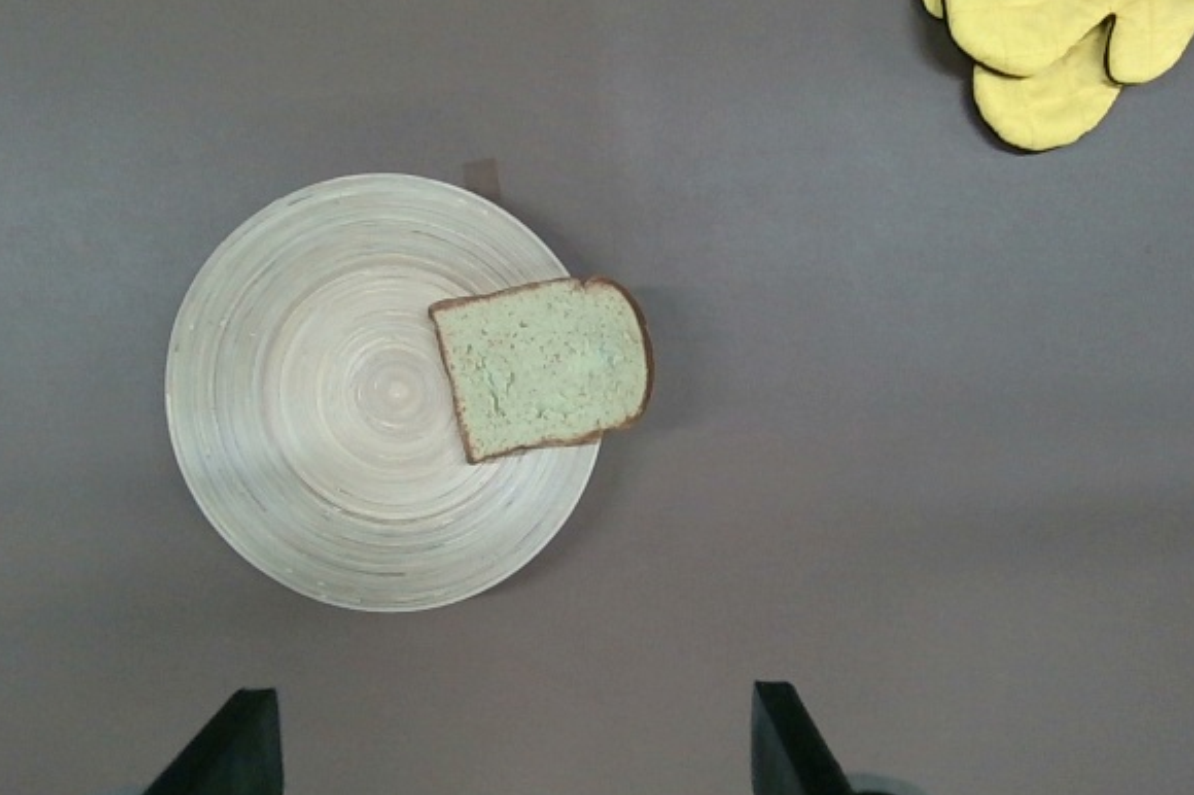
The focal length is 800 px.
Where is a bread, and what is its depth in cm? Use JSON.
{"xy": [548, 359], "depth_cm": 52.9}
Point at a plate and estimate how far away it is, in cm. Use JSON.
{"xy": [309, 408], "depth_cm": 57.2}
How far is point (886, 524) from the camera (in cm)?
59.4
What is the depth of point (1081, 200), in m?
0.568
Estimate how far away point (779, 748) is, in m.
0.126
